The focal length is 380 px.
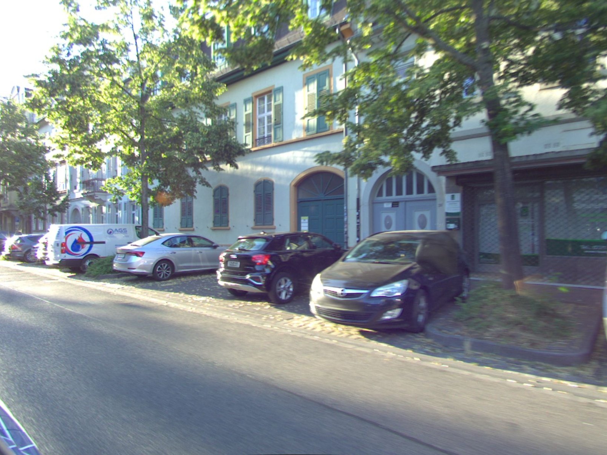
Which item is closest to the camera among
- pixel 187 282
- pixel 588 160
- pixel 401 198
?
pixel 588 160

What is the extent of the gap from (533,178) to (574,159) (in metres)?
1.72

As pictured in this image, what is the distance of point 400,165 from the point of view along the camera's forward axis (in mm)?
9403

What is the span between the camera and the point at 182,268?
1230cm

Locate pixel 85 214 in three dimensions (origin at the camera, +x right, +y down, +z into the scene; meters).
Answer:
(-18.13, -1.06, 31.18)

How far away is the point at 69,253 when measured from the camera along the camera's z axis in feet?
45.7

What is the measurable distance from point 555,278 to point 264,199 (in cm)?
1273

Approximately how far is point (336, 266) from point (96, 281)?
9756 mm

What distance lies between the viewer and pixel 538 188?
10.8 meters

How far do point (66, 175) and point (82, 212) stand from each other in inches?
210

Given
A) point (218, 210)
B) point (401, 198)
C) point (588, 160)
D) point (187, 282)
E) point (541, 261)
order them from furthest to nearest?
point (218, 210)
point (401, 198)
point (187, 282)
point (541, 261)
point (588, 160)

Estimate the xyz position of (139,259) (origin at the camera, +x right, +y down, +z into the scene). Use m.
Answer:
(-4.93, 0.95, 11.31)

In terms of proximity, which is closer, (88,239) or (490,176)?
(490,176)

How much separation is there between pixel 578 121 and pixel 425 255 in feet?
20.0

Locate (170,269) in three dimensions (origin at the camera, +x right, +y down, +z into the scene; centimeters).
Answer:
(-427, 128, 1202)

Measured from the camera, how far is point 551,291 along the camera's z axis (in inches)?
228

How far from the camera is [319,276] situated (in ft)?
19.6

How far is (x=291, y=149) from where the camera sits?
52.4ft

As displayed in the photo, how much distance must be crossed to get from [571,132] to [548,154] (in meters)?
1.51

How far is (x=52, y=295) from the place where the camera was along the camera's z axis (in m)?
9.62

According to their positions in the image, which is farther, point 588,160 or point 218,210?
point 218,210

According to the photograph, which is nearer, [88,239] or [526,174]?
[526,174]

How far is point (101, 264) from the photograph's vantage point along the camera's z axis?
1312 centimetres
